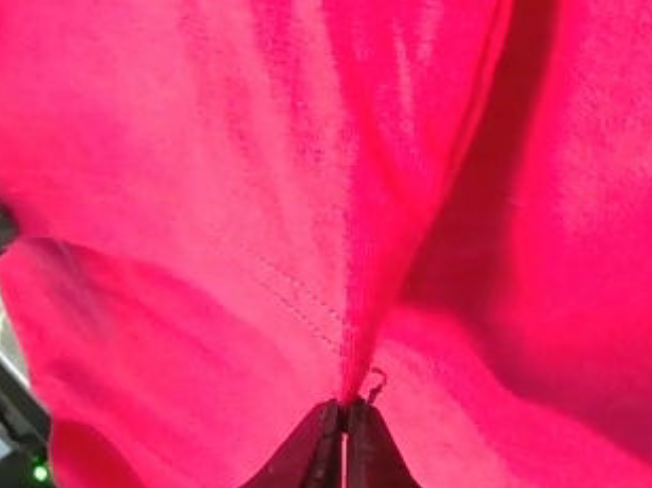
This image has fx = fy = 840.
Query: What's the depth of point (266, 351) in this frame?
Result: 8.5 in.
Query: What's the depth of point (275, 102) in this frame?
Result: 6.2 in.
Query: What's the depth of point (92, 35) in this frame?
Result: 7.5 in.
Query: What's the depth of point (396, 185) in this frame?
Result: 5.7 in.
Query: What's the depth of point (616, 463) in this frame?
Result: 5.5 in.
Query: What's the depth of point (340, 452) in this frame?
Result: 4.7 in.
